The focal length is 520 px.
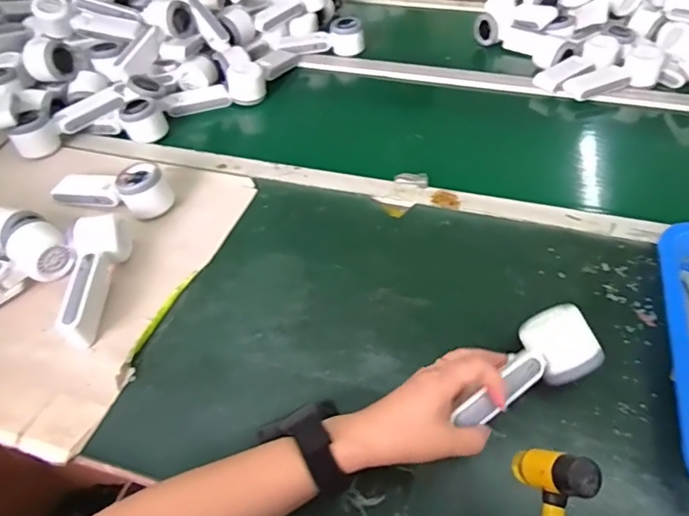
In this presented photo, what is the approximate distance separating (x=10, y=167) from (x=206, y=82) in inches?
13.00

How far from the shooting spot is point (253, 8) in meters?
0.998

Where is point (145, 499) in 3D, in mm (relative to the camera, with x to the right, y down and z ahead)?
(-135, 164, 353)

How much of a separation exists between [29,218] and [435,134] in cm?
63.6

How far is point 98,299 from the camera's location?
1.830ft

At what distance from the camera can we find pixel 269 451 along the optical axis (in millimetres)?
381

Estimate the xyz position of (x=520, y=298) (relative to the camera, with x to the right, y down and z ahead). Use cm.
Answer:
(19.2, 4.4, 55.4)

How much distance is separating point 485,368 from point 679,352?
0.195m

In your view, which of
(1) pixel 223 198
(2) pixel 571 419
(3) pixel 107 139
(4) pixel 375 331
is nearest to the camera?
(2) pixel 571 419

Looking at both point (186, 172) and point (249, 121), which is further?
point (249, 121)

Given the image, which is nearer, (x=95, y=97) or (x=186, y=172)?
(x=186, y=172)

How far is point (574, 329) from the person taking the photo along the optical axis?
0.457 meters

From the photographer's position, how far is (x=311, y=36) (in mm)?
992

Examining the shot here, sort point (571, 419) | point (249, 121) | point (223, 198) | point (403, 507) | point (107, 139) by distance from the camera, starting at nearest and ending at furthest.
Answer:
point (403, 507) < point (571, 419) < point (223, 198) < point (107, 139) < point (249, 121)

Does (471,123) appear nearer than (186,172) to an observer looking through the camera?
No

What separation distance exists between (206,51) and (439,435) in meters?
0.822

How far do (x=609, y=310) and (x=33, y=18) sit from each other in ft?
3.220

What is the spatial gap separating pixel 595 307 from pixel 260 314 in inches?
14.12

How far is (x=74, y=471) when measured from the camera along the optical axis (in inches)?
25.22

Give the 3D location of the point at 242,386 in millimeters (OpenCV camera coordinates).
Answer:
(-98, 125, 503)

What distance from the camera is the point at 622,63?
85.9 cm

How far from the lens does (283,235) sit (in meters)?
0.634

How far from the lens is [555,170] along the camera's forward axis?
0.936 meters
